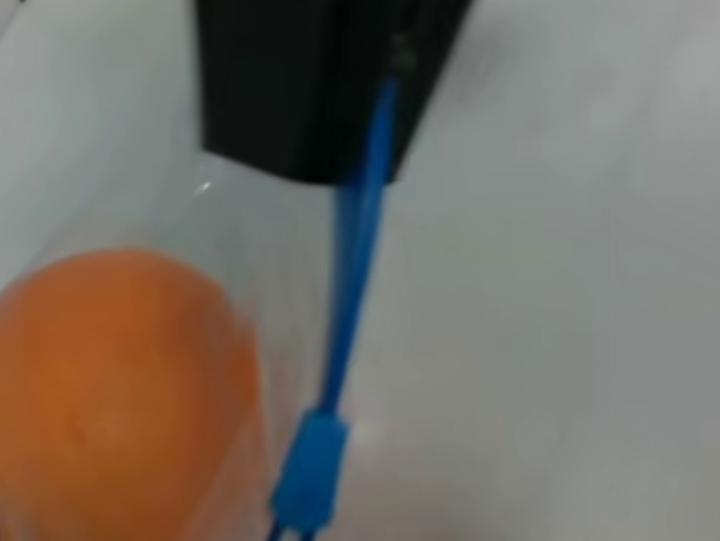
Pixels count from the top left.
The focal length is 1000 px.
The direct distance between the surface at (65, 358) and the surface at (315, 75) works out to 121 mm.
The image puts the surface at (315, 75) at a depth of 100 mm.
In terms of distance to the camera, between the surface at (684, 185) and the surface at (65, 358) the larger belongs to the surface at (684, 185).
